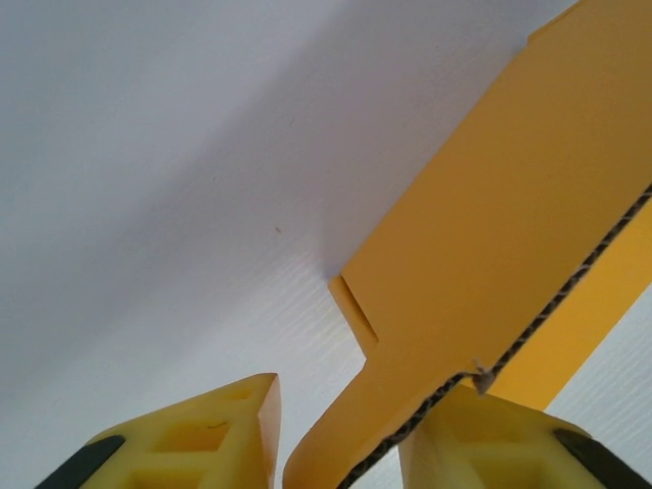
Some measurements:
Prompt: Distance of the surface at (x=25, y=254) from the lens in centimeters?
Response: 19.7 centimeters

Prompt: Report the depth value at the surface at (x=98, y=257). Answer in centimeters.
Response: 19.7 centimeters

Prompt: Can you tell how far the surface at (x=55, y=203) is from the camera in centimeters?
Response: 19.6 centimeters

